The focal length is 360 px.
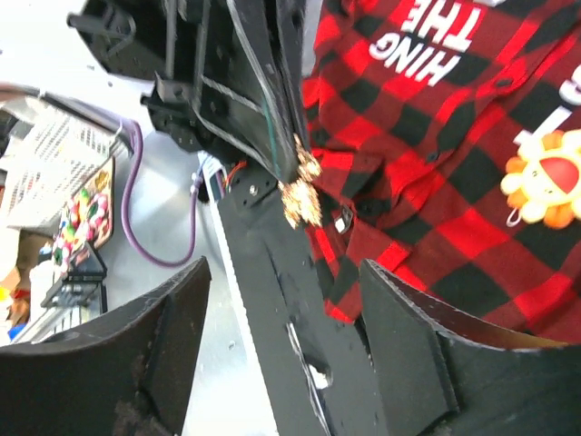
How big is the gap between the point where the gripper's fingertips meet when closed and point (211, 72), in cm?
11.7

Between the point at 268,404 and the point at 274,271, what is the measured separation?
0.134 meters

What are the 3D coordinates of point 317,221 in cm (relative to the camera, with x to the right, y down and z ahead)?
(1.3, 0.1, 15.7)

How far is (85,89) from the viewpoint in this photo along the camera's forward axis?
0.376 meters

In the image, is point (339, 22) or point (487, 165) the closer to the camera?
point (487, 165)

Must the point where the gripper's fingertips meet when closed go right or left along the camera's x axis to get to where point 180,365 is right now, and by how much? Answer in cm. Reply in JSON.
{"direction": "left", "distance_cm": 3.1}

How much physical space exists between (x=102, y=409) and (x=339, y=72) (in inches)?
15.87

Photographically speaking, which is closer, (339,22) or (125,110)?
(125,110)

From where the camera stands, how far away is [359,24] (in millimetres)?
425

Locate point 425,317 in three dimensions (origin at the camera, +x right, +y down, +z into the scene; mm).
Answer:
(33, 24, 86)

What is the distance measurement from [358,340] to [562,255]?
16.7 centimetres

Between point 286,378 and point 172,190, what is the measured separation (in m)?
0.375

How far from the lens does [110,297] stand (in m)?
0.593

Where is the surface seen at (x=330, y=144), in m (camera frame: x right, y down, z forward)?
(0.044, -0.078, 0.375)

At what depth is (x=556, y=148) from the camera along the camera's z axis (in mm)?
250

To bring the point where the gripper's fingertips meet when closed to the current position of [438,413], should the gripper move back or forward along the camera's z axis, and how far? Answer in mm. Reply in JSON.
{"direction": "back", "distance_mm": 77}

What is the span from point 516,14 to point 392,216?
0.209 metres

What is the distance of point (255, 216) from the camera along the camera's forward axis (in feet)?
1.456

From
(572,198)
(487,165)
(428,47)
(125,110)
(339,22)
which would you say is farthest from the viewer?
(339,22)

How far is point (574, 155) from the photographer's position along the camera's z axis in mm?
244

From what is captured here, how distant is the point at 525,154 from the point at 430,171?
0.239 ft

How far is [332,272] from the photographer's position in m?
0.342

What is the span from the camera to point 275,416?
0.335 m

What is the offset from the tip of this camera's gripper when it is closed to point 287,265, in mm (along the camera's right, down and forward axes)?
(0, 30, 239)

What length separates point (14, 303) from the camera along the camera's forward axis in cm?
253.6

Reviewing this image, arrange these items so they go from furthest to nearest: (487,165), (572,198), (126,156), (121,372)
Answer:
(126,156)
(487,165)
(572,198)
(121,372)

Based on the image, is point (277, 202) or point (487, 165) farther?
point (277, 202)
